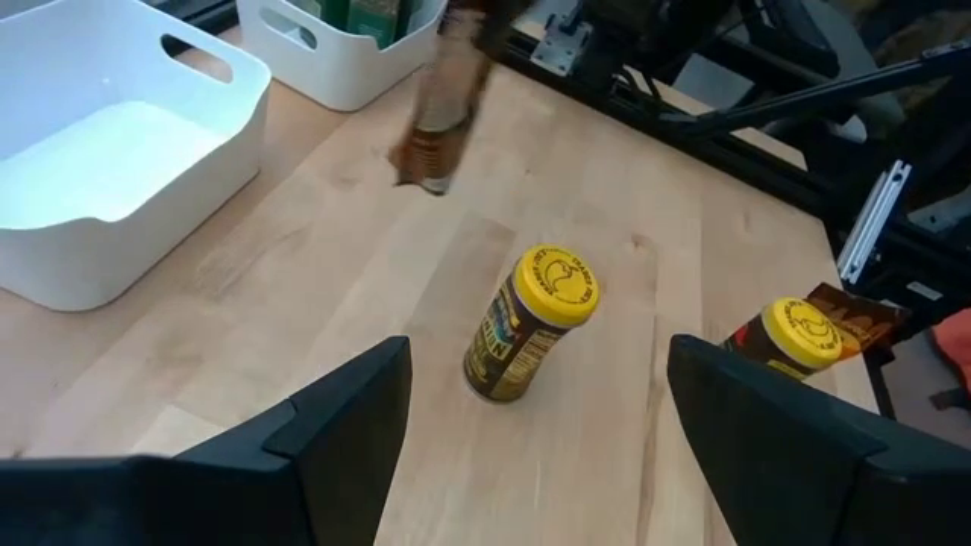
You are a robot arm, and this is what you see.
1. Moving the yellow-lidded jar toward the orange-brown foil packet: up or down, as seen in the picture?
up
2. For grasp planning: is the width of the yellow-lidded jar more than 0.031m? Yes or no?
yes
